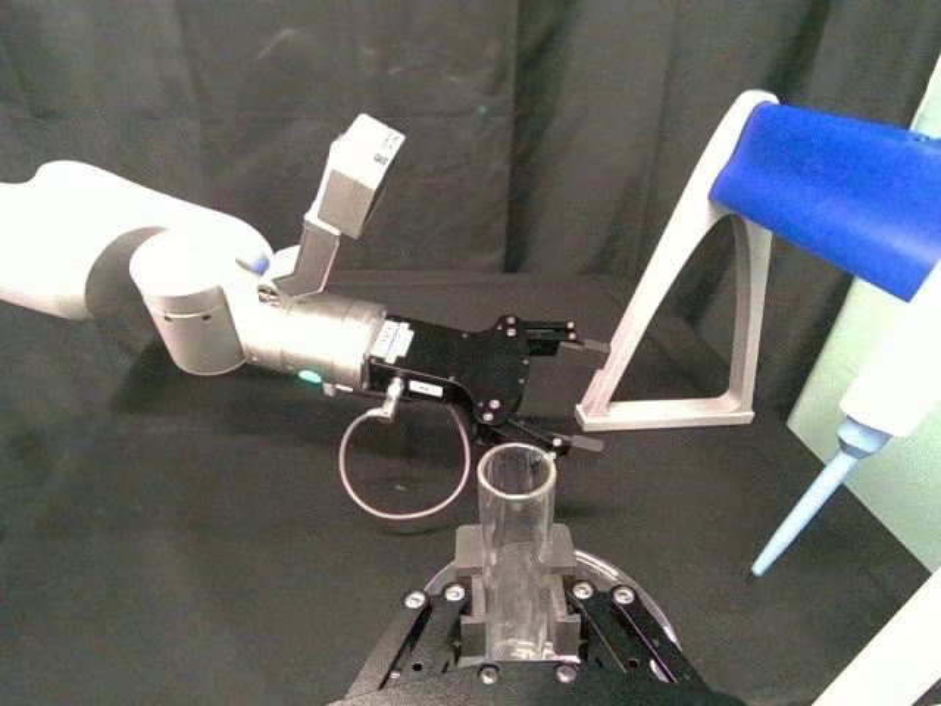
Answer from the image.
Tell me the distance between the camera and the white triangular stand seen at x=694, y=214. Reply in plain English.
Close to 42.4 cm.

